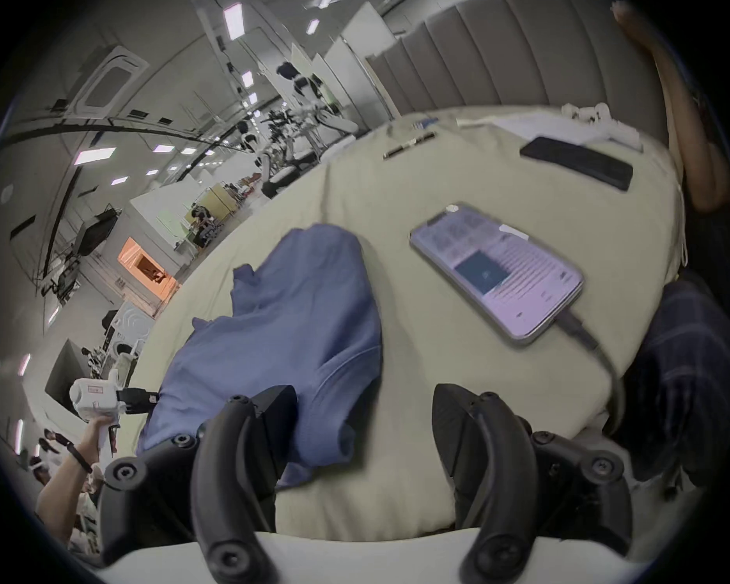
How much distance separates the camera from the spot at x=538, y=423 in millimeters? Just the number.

75

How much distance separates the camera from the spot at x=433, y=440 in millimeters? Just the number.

99

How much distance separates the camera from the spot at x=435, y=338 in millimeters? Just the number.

152

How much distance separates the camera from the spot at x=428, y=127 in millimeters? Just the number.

434

